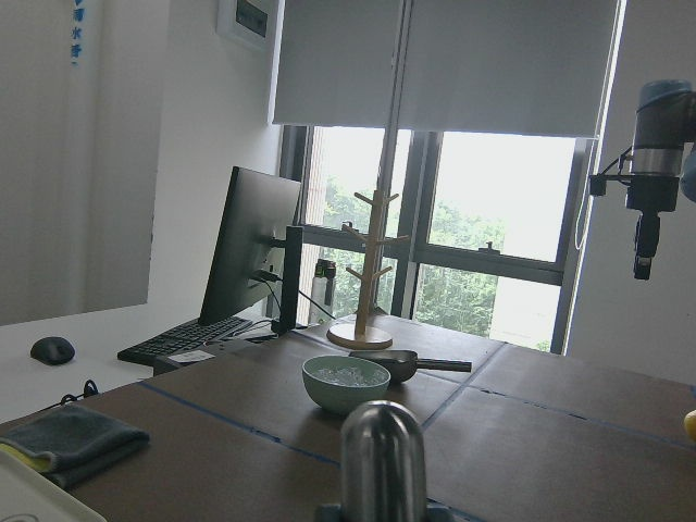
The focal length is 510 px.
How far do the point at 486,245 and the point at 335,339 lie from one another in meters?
1.806

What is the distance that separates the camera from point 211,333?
1357mm

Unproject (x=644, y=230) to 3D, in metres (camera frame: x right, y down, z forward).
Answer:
(0.473, -0.054, 0.808)

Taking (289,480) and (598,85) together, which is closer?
(289,480)

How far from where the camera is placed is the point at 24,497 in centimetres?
46.7

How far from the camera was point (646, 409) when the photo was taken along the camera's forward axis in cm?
92.3

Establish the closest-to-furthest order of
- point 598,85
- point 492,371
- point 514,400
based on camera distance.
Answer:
point 514,400 → point 492,371 → point 598,85

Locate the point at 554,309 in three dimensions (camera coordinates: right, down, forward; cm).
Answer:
(105.7, 23.4, 260.4)

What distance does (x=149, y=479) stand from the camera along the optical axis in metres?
0.529

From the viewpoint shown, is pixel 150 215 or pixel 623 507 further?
pixel 150 215

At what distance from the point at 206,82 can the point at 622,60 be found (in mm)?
1894

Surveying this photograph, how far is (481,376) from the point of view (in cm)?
100.1

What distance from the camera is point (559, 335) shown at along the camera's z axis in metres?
2.527

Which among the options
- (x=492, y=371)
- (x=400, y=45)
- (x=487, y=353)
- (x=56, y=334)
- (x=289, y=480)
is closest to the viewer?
(x=289, y=480)

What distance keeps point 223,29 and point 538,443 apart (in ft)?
8.082

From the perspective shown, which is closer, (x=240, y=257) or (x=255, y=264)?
(x=240, y=257)

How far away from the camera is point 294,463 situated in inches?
23.36

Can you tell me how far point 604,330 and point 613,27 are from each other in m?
1.318

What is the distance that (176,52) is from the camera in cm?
230.6

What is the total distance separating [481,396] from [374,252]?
15.96 inches

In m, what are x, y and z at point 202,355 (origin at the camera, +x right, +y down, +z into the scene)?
(-0.301, 0.188, 1.045)

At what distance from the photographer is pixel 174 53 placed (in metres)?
2.294

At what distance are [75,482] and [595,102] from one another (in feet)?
7.871
